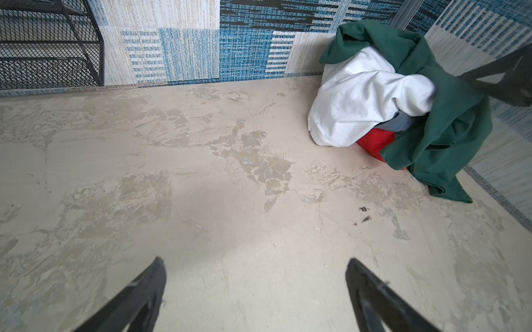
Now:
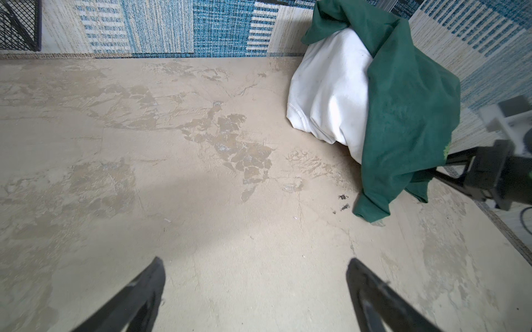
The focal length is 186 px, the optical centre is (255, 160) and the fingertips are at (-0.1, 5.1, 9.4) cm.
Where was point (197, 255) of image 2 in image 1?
[225, 259]
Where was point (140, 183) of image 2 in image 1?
[176, 193]
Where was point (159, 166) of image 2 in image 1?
[191, 178]
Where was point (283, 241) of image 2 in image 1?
[304, 250]
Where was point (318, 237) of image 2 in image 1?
[340, 247]
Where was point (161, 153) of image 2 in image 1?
[193, 167]
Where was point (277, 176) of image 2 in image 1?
[297, 187]
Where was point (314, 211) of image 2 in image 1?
[334, 222]
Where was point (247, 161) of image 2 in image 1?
[268, 174]
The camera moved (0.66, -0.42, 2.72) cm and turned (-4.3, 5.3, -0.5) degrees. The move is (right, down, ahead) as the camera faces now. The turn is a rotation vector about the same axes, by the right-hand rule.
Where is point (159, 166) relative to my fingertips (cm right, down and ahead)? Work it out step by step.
Same point in image 1: (191, 178)
Lens distortion: small
Corrected for the turn = (191, 178) rotated by (4.3, -5.3, 0.5) degrees = (171, 164)
Disparity in x = 171 - 159 = 12 px
Pixels from centre = 171 - 255 = -84 px
Depth = (focal length * move right - pixels from centre * move ahead) / disparity = (186 * 0.66 - (-84) * 2.72) / 12 = (122.76 - (-228.48)) / 12 = 351.24 / 12 = 29.3 cm
Right of the camera = (x - centre x) * depth / focal length = (159 - 255) * 29.3 / 186 = -15.1 cm
Down from the camera = (y - centre y) * depth / focal length = (166 - 160) * 29.3 / 186 = 0.9 cm
From the fingertips = (right, down, depth) - fingertips = (-15.1, 0.9, 29.3) - (-0.1, 5.1, 9.4) = (-15.0, -4.2, 19.9) cm
Would the fingertips close on that exact spot? no
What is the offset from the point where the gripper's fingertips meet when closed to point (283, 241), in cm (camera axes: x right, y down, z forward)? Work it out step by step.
Same point in image 1: (304, 250)
Lens distortion: small
Corrected for the turn = (304, 250) rotated by (4.3, -5.3, 0.5) degrees = (284, 232)
Disparity in y = 232 - 241 = -9 px, too small to triangulate
Depth by eye ≈ 27.6 cm
Right of the camera ≈ 4.1 cm
Down from the camera ≈ 11.2 cm
From the fingertips = (right, down, depth) - fingertips = (4.1, 11.2, 27.6) - (-0.1, 5.1, 9.4) = (4.2, 6.1, 18.2) cm
Would the fingertips close on that exact spot? no
